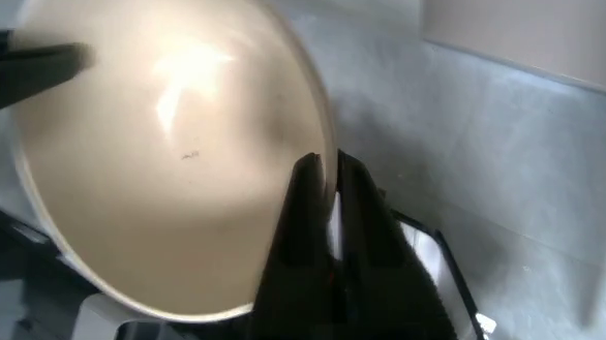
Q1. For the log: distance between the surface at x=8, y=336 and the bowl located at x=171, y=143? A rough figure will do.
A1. The 3D distance between the surface at x=8, y=336 and the bowl located at x=171, y=143 comes to 0.62 m.

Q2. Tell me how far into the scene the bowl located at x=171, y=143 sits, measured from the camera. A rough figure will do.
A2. The bowl located at x=171, y=143 sits 0.18 m from the camera.

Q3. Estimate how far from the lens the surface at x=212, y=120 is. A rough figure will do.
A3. The photo places the surface at x=212, y=120 at a depth of 0.17 m.

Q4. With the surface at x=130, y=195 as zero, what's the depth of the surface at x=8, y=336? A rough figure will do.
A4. Seen from the camera, the surface at x=8, y=336 lies further off than the surface at x=130, y=195 by about 0.37 m.

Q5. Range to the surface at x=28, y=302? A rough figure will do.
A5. The estimated depth of the surface at x=28, y=302 from the camera is 0.53 m.

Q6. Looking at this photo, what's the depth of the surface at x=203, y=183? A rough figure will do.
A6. From the lens, the surface at x=203, y=183 is about 0.18 m away.

